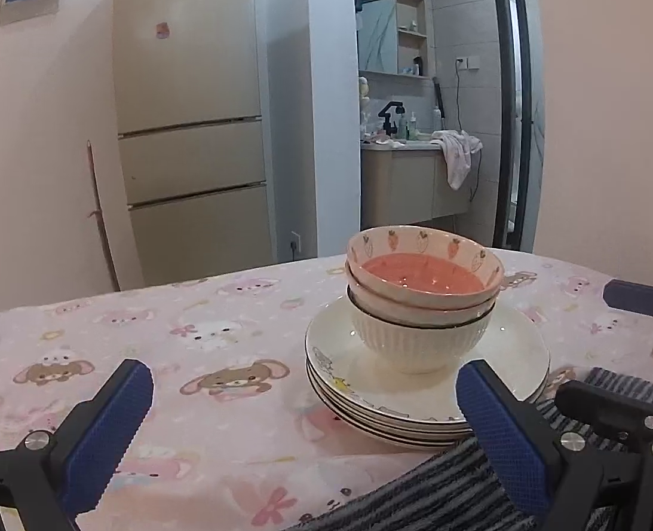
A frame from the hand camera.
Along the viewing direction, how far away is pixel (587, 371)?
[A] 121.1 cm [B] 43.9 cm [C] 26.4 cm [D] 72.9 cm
[C] 26.4 cm
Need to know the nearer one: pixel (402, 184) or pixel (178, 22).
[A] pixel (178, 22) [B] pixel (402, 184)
[A] pixel (178, 22)
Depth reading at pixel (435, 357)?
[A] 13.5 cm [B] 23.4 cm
[B] 23.4 cm
